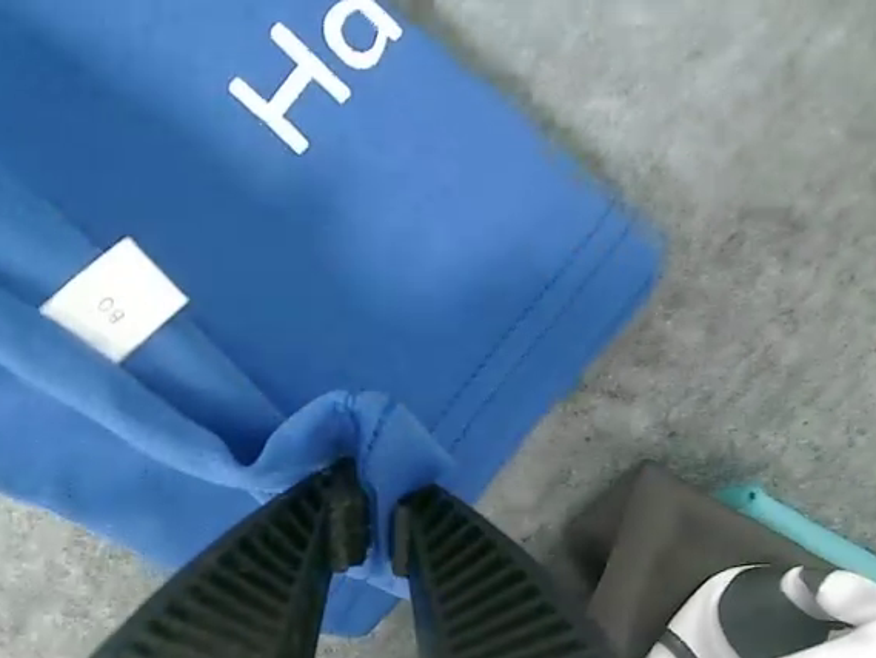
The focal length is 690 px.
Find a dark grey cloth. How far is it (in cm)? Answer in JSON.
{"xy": [656, 530], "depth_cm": 17.8}
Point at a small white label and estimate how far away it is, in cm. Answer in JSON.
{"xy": [116, 299], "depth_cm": 15.9}
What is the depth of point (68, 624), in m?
0.216
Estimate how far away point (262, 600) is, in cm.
9.3
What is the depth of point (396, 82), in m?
0.161
